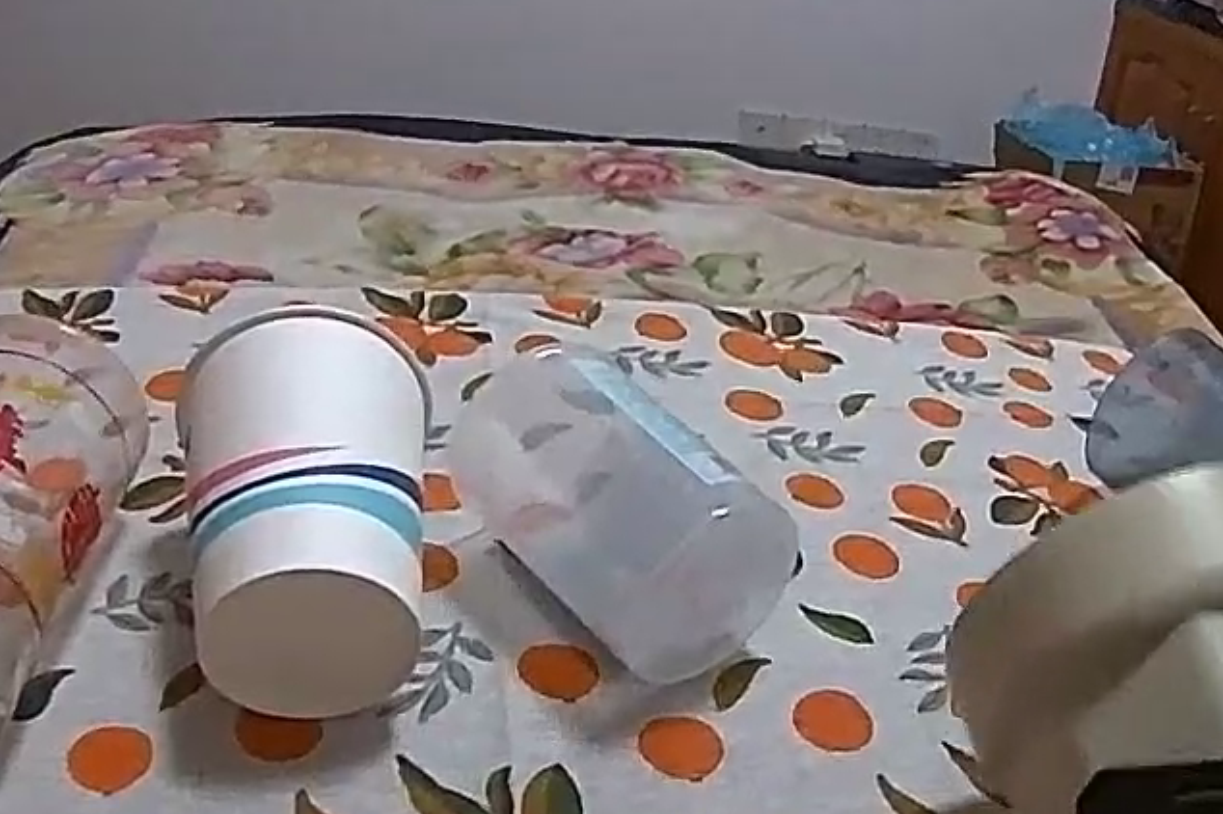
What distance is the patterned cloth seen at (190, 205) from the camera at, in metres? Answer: around 1.146 metres
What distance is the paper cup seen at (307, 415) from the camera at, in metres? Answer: around 0.273 metres
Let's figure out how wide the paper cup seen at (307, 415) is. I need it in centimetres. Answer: around 5.5 centimetres
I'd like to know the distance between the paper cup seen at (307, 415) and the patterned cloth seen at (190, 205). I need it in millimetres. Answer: around 1007 millimetres
